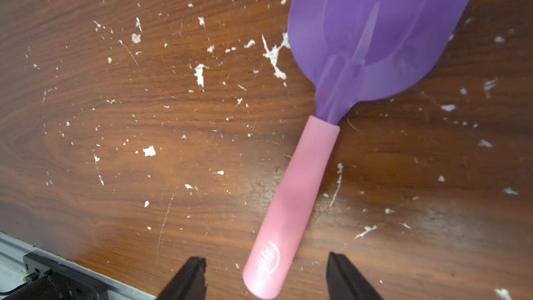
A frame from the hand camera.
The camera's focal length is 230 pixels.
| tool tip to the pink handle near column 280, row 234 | 0.035 metres |
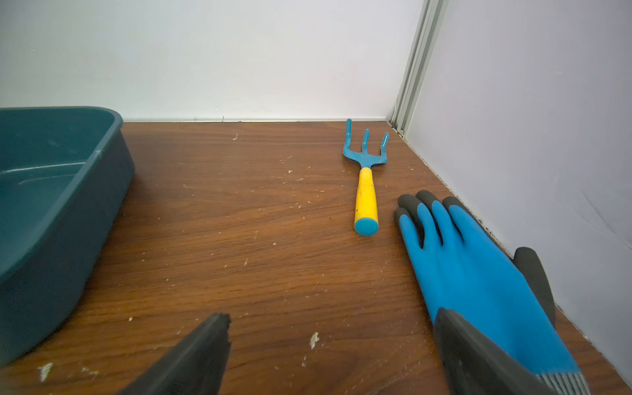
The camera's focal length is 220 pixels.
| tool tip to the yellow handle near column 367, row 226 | 0.154 metres |
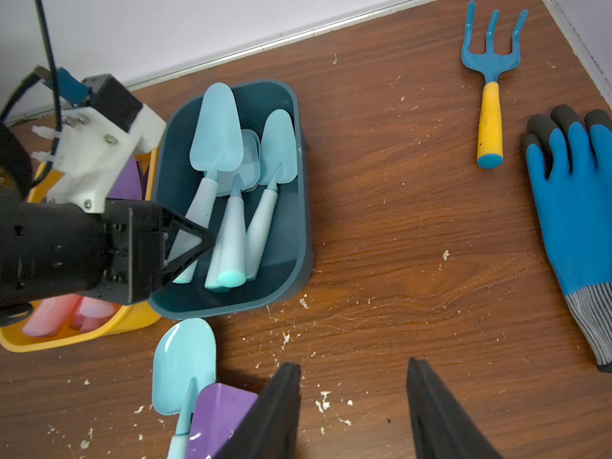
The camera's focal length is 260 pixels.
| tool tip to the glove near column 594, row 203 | 0.306 metres |
